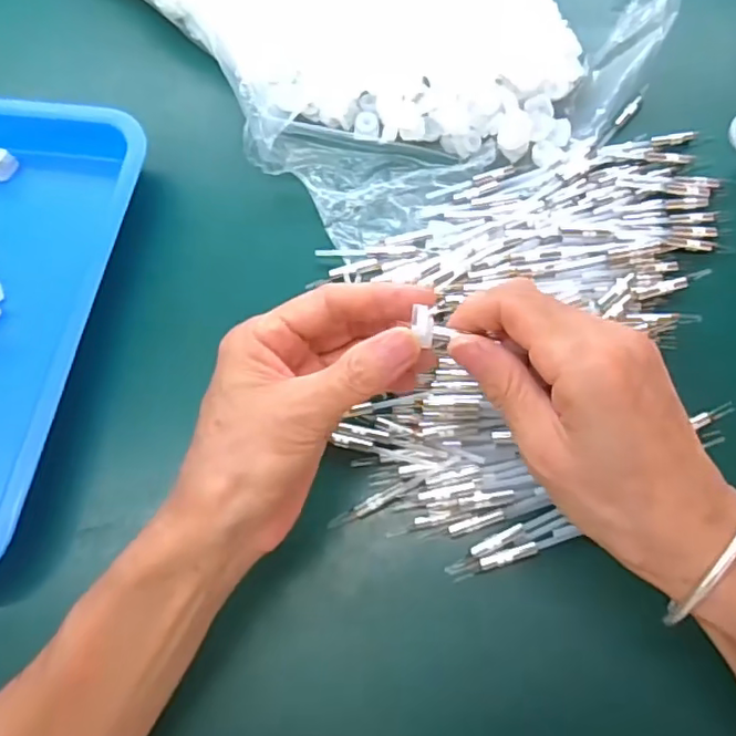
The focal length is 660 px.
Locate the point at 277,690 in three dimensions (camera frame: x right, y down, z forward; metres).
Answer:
(-0.042, 0.149, 0.336)

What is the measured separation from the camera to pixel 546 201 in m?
0.382

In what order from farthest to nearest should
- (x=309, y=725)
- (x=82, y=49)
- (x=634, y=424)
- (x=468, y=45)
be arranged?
1. (x=82, y=49)
2. (x=468, y=45)
3. (x=309, y=725)
4. (x=634, y=424)

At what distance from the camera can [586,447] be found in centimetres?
23.6

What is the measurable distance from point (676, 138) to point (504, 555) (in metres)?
0.274

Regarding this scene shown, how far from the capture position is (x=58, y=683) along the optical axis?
273mm

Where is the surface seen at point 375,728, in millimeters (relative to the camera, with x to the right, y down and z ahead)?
(5, 161, 325)

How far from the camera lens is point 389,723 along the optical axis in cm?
32.5

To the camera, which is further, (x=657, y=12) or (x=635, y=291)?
(x=657, y=12)

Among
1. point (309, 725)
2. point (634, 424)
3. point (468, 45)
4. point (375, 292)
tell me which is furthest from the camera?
point (468, 45)

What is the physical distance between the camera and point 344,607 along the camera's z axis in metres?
0.343

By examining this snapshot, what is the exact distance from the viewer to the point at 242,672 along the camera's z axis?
338 millimetres

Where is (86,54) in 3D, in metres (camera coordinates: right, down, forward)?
(-0.215, -0.241, 0.488)

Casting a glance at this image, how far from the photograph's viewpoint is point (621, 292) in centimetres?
34.6

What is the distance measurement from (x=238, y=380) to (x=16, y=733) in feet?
0.495

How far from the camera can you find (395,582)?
1.119 feet

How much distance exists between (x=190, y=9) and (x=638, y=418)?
15.46 inches

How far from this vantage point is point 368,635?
33.8 centimetres

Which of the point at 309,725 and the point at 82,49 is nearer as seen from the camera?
the point at 309,725

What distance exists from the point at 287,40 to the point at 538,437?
1.086 ft

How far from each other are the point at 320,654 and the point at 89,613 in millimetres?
116

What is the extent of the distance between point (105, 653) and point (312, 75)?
1.138 ft

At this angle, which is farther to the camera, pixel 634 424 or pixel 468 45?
pixel 468 45
